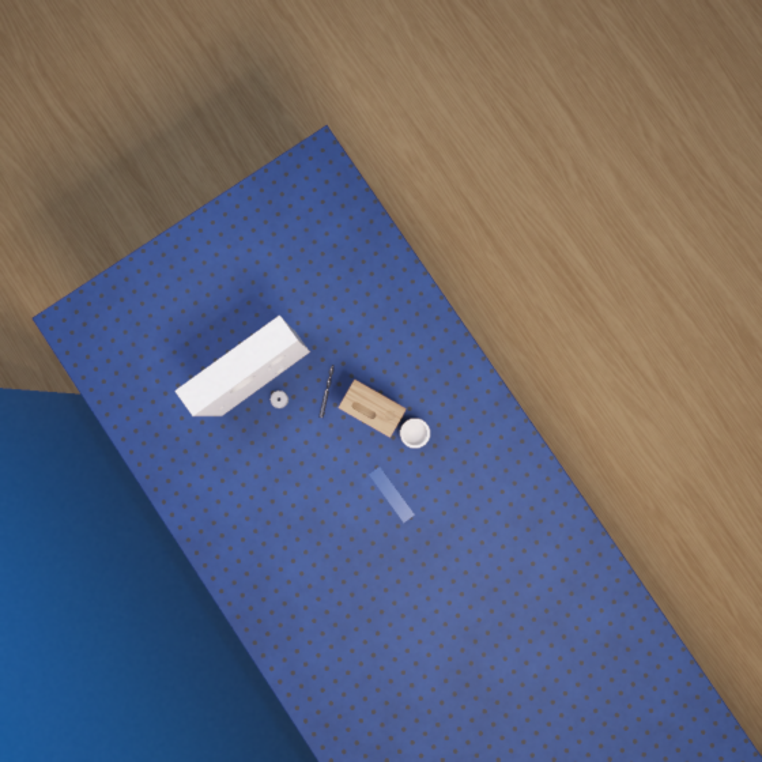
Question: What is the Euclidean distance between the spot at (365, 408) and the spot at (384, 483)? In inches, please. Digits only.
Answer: 4.6

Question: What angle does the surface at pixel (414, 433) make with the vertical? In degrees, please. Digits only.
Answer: 89

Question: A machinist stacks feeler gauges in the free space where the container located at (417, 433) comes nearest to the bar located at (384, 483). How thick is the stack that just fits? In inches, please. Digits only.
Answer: 1.9

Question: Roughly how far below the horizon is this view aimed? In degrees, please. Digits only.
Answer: 87

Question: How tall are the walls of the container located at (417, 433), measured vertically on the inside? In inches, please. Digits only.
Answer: 0.8

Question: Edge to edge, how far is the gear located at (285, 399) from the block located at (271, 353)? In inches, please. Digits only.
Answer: 0.7

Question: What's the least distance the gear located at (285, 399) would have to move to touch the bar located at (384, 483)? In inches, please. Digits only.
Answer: 5.9

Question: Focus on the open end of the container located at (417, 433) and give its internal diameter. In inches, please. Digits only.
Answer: 1.3

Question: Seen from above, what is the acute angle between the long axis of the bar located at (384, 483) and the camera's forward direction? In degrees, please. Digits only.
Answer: 35

